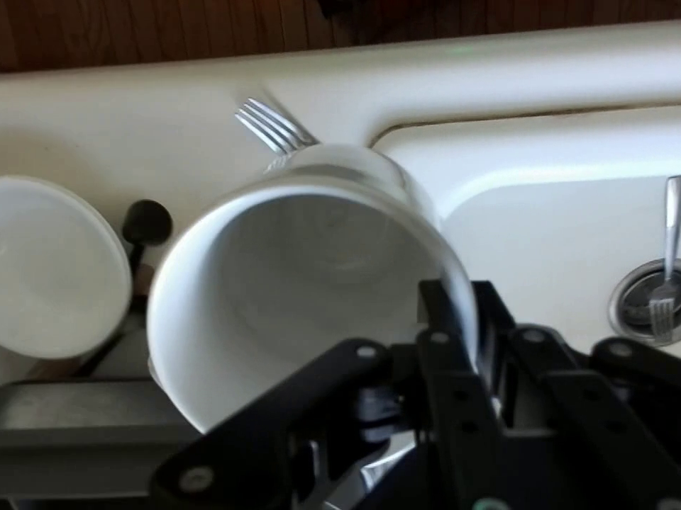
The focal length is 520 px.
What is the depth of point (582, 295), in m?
0.600
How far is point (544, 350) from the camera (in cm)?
12.3
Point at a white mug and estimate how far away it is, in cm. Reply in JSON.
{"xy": [289, 275], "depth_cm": 25.3}
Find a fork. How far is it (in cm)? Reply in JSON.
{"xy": [663, 295], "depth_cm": 60.4}
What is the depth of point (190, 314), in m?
0.176
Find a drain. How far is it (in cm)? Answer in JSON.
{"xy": [629, 303], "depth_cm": 60.8}
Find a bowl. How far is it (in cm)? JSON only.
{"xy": [30, 253], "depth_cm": 38.4}
